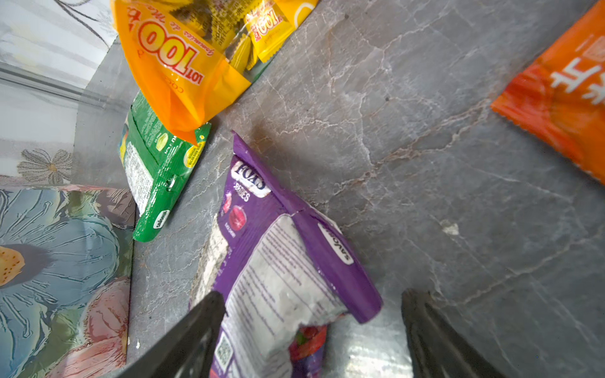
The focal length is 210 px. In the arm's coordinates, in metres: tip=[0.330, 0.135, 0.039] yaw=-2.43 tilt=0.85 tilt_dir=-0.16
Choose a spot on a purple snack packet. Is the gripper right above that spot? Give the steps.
Purple snack packet: pixel (280, 263)
Going straight down, the gripper lands at: (308, 303)
Gap right in the image ≈ -0.010 m
Gap up in the image ≈ 0.016 m
Image right, in the arm's axes = (cos(yaw), sin(yaw)) = (cos(-2.43), sin(-2.43)) = (-0.757, -0.653)
Image up, in the arm's axes = (-sin(yaw), cos(yaw)) = (0.653, -0.757)
Move = gap right × image right + gap up × image up = -0.010 × (-0.757, -0.653) + 0.016 × (0.653, -0.757) = (0.018, -0.006) m
Target = tip + move = (0.330, 0.135) + (0.018, -0.006) = (0.348, 0.129) m
Distance to move = √(0.018² + (-0.006)²) = 0.019 m
Lined up (within 0.02 m)? 0.019 < 0.02, so yes
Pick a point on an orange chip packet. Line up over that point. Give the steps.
Orange chip packet: pixel (551, 100)
Going straight down, the gripper lands at: (308, 303)
Gap right in the image ≈ 0.087 m
Gap up in the image ≈ 0.073 m
Image right, in the arm's axes = (cos(yaw), sin(yaw)) = (cos(-2.43), sin(-2.43)) = (-0.757, -0.653)
Image up, in the arm's axes = (-sin(yaw), cos(yaw)) = (0.653, -0.757)
Move = gap right × image right + gap up × image up = 0.087 × (-0.757, -0.653) + 0.073 × (0.653, -0.757) = (-0.018, -0.112) m
Target = tip + move = (0.330, 0.135) + (-0.018, -0.112) = (0.312, 0.023) m
Distance to move = √((-0.018)² + (-0.112)²) = 0.113 m
Lined up before the move (within 0.02 m)? 0.113 ≥ 0.02, so no
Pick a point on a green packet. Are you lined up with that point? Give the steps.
Green packet: pixel (158, 158)
Going straight down, the gripper lands at: (308, 303)
Gap right in the image ≈ -0.170 m
Gap up in the image ≈ 0.086 m
Image right, in the arm's axes = (cos(yaw), sin(yaw)) = (cos(-2.43), sin(-2.43)) = (-0.757, -0.653)
Image up, in the arm's axes = (-sin(yaw), cos(yaw)) = (0.653, -0.757)
Move = gap right × image right + gap up × image up = -0.170 × (-0.757, -0.653) + 0.086 × (0.653, -0.757) = (0.185, 0.046) m
Target = tip + move = (0.330, 0.135) + (0.185, 0.046) = (0.515, 0.181) m
Distance to move = √(0.185² + 0.046²) = 0.191 m
Lined up (within 0.02 m)? 0.191 ≥ 0.02, so no
